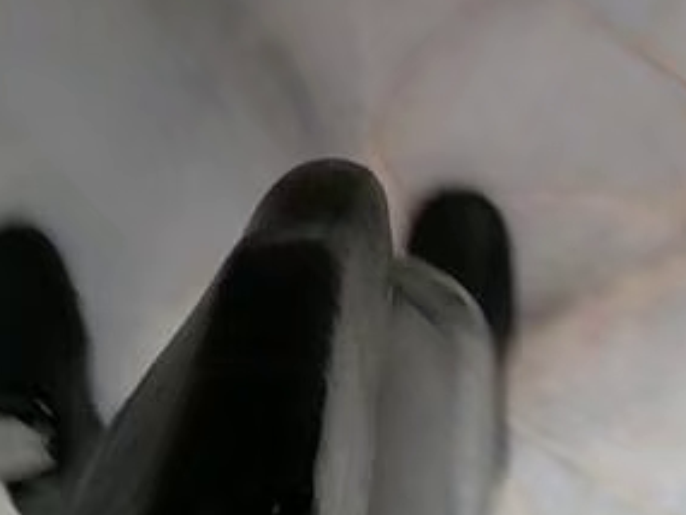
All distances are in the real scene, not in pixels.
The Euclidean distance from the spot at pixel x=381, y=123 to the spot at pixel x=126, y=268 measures 19.8 centimetres.
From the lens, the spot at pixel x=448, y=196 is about 63.1 centimetres away.
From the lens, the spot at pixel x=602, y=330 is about 62.6 centimetres away.
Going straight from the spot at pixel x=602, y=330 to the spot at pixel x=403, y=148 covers 17.6 centimetres.
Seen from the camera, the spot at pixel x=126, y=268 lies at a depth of 67.9 centimetres.
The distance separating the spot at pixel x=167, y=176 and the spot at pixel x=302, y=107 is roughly 10.3 centimetres.
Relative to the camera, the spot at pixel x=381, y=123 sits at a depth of 63.5 centimetres.
